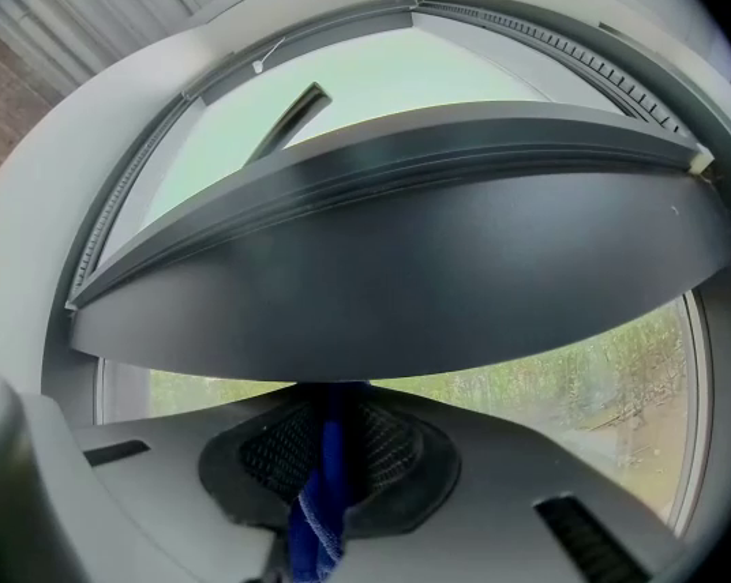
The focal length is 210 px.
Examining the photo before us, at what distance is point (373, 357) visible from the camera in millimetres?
80

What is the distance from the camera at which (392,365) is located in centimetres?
8.0

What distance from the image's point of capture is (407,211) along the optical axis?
0.282 ft

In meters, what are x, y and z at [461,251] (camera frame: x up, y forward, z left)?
(0.016, 0.080, -0.039)

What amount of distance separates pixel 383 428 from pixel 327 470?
4.9 centimetres

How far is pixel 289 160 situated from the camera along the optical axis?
3.18 inches

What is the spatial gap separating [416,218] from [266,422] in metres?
0.10

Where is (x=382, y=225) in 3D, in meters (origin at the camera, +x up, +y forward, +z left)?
(0.029, 0.087, -0.008)

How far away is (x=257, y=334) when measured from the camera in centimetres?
8.9

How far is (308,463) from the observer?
0.280 ft

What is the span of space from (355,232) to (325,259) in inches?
0.71

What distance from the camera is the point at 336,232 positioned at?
9.0 centimetres

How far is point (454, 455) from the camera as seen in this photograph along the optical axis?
0.05 meters

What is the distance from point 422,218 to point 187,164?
50.1 centimetres

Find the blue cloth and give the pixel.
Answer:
(315,525)
